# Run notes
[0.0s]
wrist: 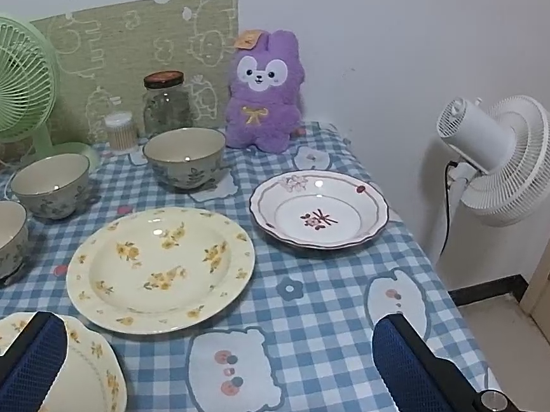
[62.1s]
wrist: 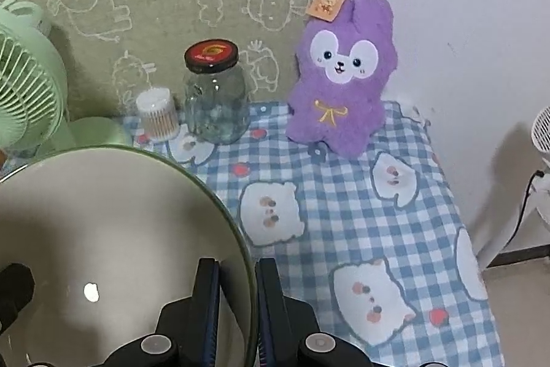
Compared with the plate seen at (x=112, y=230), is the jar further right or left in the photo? Right
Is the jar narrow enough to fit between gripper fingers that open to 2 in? No
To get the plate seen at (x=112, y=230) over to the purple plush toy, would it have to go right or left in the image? Right
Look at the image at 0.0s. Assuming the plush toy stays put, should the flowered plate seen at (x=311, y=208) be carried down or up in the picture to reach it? Up
